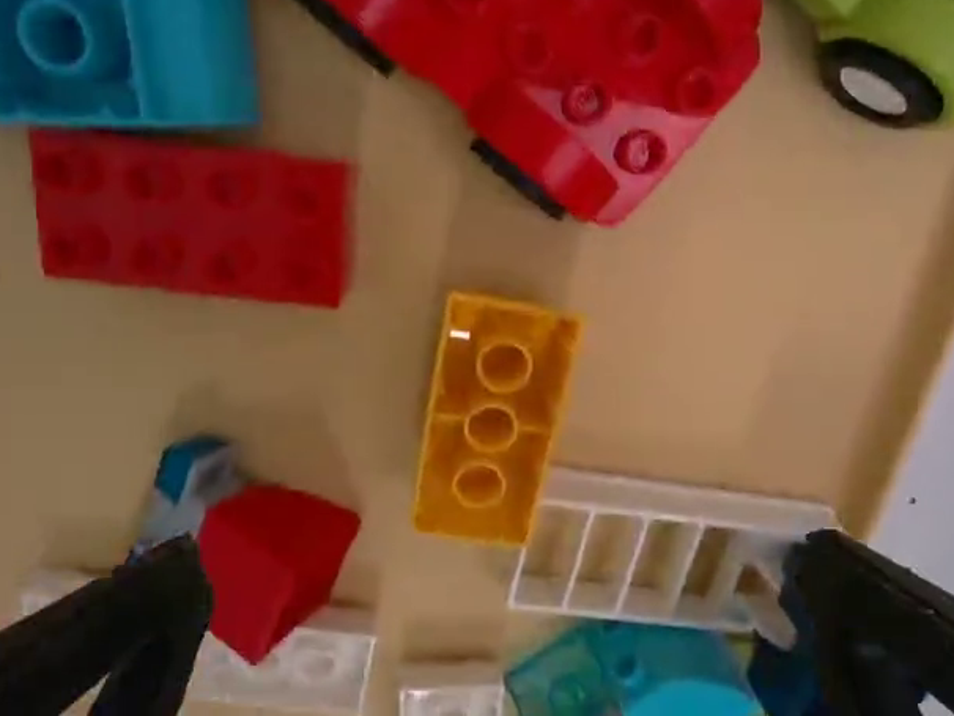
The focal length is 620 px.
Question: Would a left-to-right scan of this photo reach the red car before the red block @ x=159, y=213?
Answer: no

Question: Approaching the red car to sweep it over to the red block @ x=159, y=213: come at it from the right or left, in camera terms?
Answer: right

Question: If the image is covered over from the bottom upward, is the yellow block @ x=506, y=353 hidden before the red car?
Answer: yes

